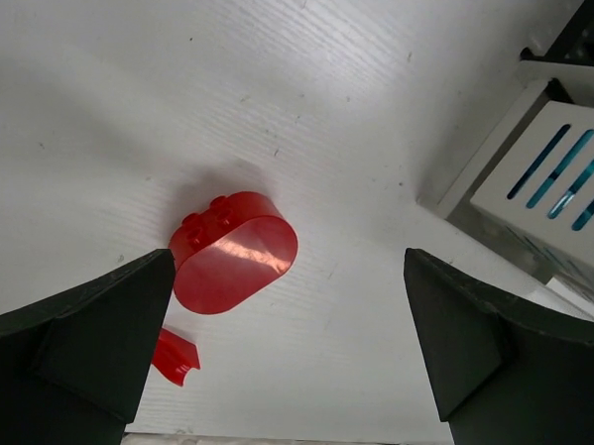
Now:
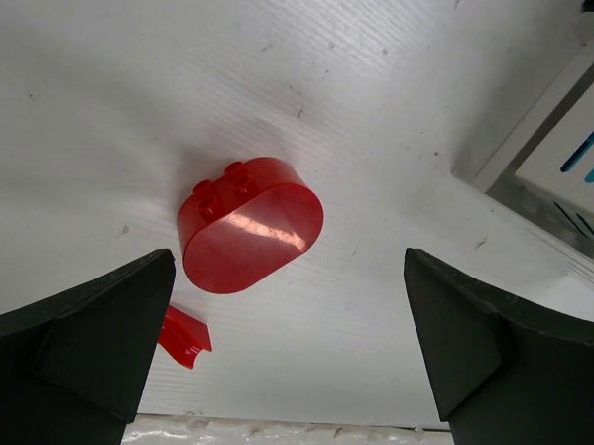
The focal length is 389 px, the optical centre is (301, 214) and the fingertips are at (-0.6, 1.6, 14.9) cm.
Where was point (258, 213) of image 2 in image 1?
[240, 242]
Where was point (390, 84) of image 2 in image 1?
[355, 126]
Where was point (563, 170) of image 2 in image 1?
[509, 198]
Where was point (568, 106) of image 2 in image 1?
[513, 140]
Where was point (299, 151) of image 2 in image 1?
[276, 186]
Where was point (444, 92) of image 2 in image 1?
[404, 131]
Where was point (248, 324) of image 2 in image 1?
[234, 343]
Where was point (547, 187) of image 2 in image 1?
[498, 213]
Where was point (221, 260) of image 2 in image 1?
[208, 283]
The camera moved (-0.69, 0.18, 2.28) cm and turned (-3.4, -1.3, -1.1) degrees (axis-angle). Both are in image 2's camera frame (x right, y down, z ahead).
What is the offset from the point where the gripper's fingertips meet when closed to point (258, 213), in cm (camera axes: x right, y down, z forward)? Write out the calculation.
Match in image 1: (240, 242)
Lens distortion: small
Corrected for the turn = (240, 242) rotated by (3.4, 1.3, 1.1) degrees = (249, 218)
Disparity in x = 249 - 258 = -9 px, too small to triangulate
Depth by eye ~ 15.7 cm
Right of the camera = (x - centre x) * depth / focal length = (258 - 301) * 15.7 / 389 = -1.7 cm
Down from the camera = (y - centre y) * depth / focal length = (213 - 214) * 15.7 / 389 = 0.0 cm
Offset = (right, down, depth) - fingertips = (-1.7, 0.0, 15.7) - (-0.6, 1.6, 14.9) = (-1.1, -1.6, 0.8) cm
Would closing now pinch that exact spot? no
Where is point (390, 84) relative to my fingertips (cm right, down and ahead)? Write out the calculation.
Match in image 1: (355, 126)
Lens distortion: small
Corrected for the turn = (355, 126) rotated by (3.4, 1.3, 1.1) degrees = (367, 102)
Disparity in x = 367 - 390 = -23 px
Pixels from centre = 367 - 301 = 66 px
Depth = (focal length * move right - pixels from centre * move ahead) / disparity = (389 * (-0.69) - 66 * 2.28) / (-23) = (-268.41 - 150.48) / (-23) = -418.89 / (-23) = 18.2 cm
Right of the camera = (x - centre x) * depth / focal length = (390 - 301) * 18.2 / 389 = 4.2 cm
Down from the camera = (y - centre y) * depth / focal length = (84 - 214) * 18.2 / 389 = -6.1 cm
Offset = (right, down, depth) - fingertips = (4.2, -6.1, 18.2) - (-0.6, 1.6, 14.9) = (4.8, -7.7, 3.3) cm
Would closing now pinch that exact spot? no
